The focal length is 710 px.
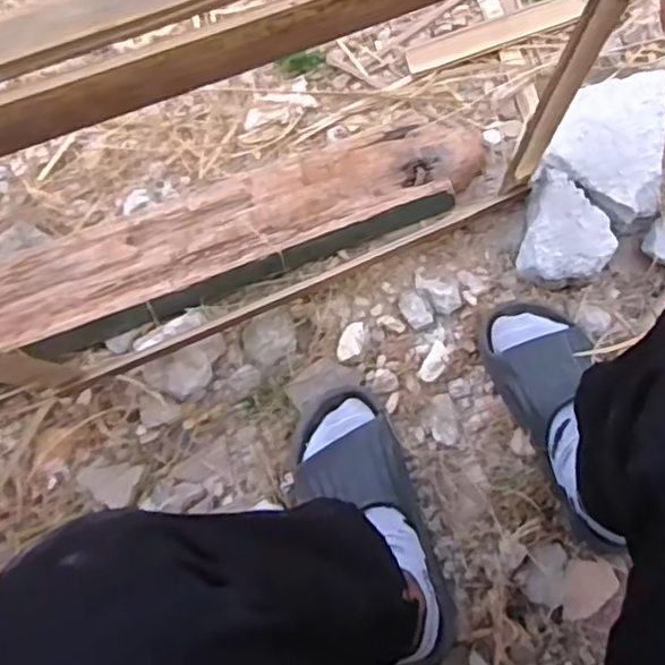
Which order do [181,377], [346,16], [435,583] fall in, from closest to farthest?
[346,16] < [435,583] < [181,377]

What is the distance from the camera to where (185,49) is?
263 millimetres

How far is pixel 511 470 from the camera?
707 mm

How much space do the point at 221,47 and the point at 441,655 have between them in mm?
626

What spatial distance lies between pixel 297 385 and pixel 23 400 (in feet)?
1.01

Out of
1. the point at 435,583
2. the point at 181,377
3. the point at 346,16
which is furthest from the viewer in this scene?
the point at 181,377

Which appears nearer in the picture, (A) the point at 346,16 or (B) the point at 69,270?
(A) the point at 346,16

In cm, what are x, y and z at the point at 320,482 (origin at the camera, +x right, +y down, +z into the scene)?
(-0.2, 13.7, 73.3)

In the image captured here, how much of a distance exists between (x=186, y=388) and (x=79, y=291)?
0.496 feet

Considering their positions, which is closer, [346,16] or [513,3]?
[346,16]

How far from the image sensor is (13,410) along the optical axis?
33.82 inches

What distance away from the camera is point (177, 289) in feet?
2.56

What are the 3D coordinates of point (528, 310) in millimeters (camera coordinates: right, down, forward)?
(211, -26, 725)

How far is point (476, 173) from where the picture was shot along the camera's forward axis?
30.94 inches

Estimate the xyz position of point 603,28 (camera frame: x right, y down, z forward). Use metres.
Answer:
(0.183, -0.206, 0.427)

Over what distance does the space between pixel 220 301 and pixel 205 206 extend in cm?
10.5

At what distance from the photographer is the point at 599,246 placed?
67.6 cm

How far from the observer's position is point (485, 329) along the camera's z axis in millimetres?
719

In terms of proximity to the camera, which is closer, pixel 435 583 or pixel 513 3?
pixel 435 583

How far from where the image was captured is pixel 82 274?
805mm

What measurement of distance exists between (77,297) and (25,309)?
50mm

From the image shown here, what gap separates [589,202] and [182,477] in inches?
19.76

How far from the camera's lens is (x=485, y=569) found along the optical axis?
696mm
